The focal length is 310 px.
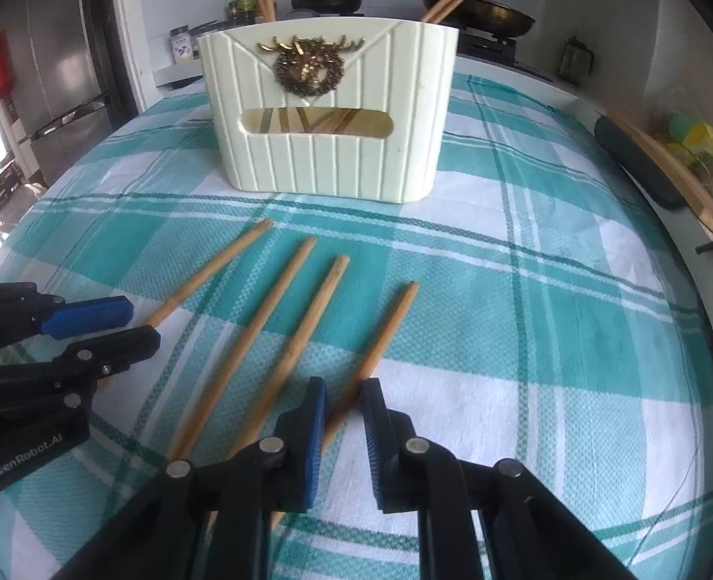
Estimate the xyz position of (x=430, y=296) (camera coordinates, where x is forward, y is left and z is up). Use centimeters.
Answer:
(15.6, -3.9, -0.3)

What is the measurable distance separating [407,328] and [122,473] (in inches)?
6.10

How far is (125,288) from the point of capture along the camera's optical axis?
6.02 inches

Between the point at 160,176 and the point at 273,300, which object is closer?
the point at 273,300

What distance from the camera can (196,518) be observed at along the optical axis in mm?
48

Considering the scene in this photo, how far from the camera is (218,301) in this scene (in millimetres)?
149

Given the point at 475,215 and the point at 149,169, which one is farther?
the point at 149,169

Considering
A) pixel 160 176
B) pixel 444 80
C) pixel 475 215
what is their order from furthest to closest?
1. pixel 160 176
2. pixel 475 215
3. pixel 444 80

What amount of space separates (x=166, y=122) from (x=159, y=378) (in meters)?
0.418

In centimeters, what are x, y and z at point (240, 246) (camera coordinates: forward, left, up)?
(17.3, 6.9, 2.7)

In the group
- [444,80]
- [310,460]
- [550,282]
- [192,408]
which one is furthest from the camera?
[550,282]

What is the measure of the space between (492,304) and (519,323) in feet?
0.061

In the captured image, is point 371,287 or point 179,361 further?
point 371,287

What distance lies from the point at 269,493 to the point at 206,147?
0.317 metres

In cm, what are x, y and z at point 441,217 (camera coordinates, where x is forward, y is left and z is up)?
(19.5, -5.7, 4.8)

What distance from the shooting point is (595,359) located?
13.2cm

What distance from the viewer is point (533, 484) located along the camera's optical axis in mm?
53

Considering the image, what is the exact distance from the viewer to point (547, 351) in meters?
0.136

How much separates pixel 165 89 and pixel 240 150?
0.742m

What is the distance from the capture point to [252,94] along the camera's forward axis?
0.148m

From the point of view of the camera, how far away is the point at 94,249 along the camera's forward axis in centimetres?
17.6

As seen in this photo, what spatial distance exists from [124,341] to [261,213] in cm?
11.9

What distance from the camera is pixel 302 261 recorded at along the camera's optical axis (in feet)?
0.542
